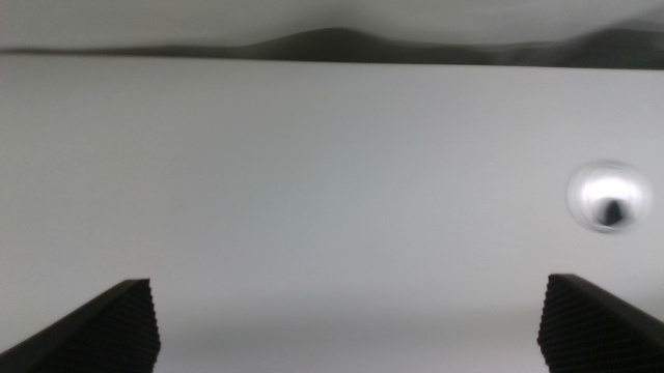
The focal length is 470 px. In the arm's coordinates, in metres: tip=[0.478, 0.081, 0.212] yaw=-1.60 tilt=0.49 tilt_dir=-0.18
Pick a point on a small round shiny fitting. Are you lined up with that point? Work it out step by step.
Small round shiny fitting: pixel (607, 197)
Going straight down, the gripper lands at: (316, 268)
Offset right in the picture ≈ 0.223 m
Offset up in the picture ≈ 0.055 m
Picture right, in the arm's axes = (cos(yaw), sin(yaw)) = (cos(-1.60), sin(-1.60)) = (-0.029, -1.000)
Picture up, in the arm's axes = (-sin(yaw), cos(yaw)) = (1.000, -0.029)
Move = offset right · picture right + offset up · picture up = 0.223 · (-0.029, -1.000) + 0.055 · (1.000, -0.029) = (0.049, -0.225) m
New position = tip + move = (0.478, 0.081) + (0.049, -0.225) = (0.527, -0.144) m
Length of the move = √(0.049² + (-0.225)²) = 0.230 m
Lined up (within 0.02 m)? 0.230 ≥ 0.02, so no
